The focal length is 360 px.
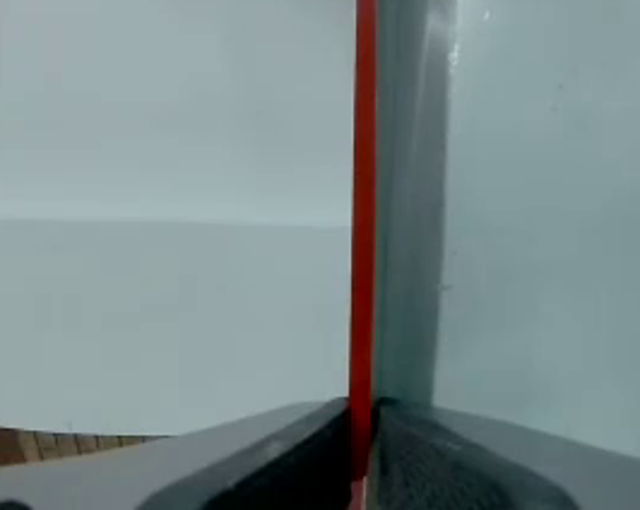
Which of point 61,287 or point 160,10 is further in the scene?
point 160,10

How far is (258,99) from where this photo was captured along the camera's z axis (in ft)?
2.55

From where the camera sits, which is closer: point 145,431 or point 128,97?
point 145,431

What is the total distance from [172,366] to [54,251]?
0.949 ft

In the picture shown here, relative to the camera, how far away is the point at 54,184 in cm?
71.8

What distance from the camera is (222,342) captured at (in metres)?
0.66

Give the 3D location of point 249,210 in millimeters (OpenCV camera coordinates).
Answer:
(-160, -98, 812)

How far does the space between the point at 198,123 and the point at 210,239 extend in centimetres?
30.3

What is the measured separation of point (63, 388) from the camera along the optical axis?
0.61m

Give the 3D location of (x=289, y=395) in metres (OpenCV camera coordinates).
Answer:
(-0.062, 0.276, 0.699)

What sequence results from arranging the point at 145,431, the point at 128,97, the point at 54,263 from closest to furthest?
the point at 54,263 → the point at 145,431 → the point at 128,97

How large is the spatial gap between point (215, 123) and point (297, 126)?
0.601 ft

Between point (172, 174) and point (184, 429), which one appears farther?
point (172, 174)

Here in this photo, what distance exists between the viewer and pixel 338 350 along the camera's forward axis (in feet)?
2.30

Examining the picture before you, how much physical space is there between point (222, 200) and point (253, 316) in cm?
28.4

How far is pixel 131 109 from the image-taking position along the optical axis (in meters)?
0.73

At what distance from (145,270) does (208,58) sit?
480mm

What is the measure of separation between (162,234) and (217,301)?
15.0cm

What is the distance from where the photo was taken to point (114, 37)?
68.9 centimetres

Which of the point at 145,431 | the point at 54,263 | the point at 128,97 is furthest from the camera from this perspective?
the point at 128,97

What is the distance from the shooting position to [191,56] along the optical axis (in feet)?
2.40

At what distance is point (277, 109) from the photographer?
78.9 centimetres

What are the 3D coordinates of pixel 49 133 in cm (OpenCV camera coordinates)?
(-60.6, -25.4, 69.7)
